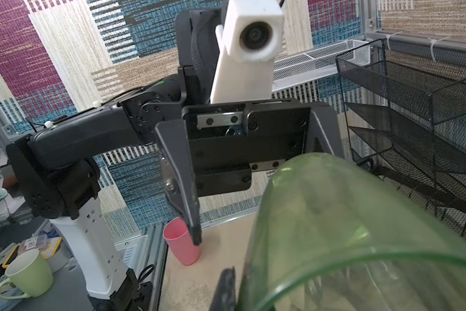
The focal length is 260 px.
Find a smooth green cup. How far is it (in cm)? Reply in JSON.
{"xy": [29, 275], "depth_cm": 71.1}
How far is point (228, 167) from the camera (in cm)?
21.9
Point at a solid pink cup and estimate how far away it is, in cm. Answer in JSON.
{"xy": [186, 254], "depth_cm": 68.4}
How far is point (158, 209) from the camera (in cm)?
86.4
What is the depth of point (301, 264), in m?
0.062
